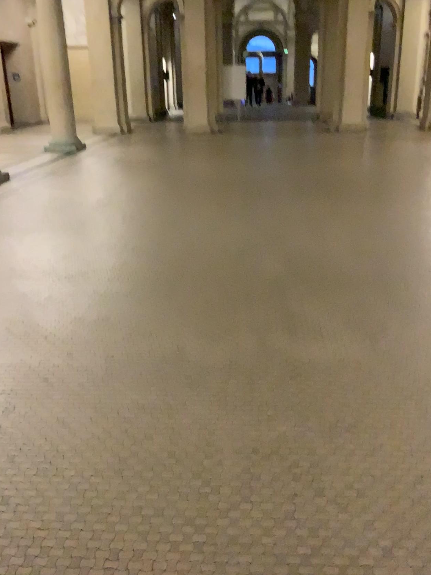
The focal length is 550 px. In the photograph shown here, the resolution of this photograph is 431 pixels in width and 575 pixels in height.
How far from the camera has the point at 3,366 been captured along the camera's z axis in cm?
299

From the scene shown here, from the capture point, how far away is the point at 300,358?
298 cm

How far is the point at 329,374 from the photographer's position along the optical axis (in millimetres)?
2827

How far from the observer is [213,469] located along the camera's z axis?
218 centimetres

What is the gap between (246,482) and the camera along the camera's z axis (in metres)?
2.11

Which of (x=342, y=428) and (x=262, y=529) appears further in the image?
(x=342, y=428)

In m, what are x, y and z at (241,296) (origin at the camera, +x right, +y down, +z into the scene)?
(0.18, 0.06, 3.83)

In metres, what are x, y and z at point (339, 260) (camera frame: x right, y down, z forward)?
(1.02, -0.22, 4.49)

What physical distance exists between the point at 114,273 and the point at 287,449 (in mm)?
2465

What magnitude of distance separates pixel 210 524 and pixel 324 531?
39cm

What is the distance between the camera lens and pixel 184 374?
9.40 ft

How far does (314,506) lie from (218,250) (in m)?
3.07

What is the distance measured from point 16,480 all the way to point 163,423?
25.3 inches

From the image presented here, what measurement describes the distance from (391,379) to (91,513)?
62.2 inches

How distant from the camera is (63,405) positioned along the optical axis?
263 centimetres

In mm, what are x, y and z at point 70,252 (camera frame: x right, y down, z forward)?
(-1275, -308, 4865)

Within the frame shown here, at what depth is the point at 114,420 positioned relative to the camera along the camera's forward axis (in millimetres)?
2506

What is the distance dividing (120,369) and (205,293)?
112 cm

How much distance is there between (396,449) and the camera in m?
2.26
